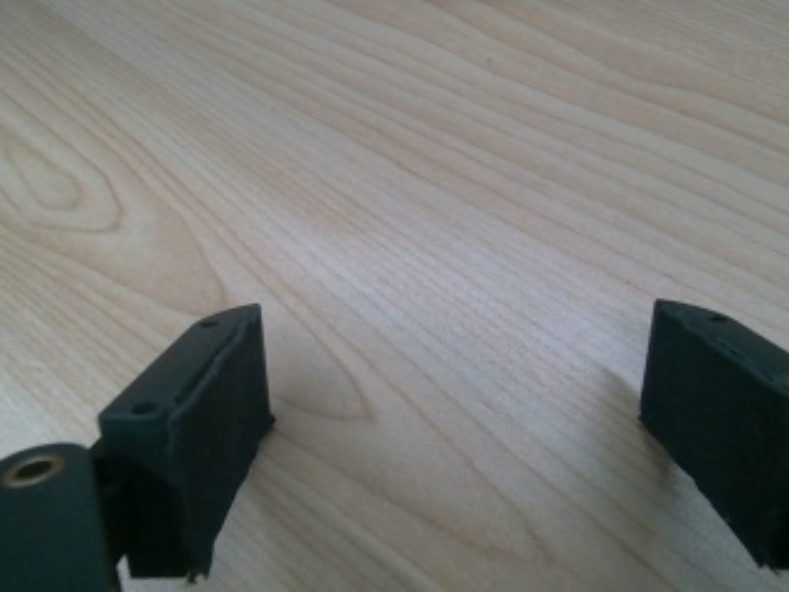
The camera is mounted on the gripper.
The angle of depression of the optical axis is 60°.
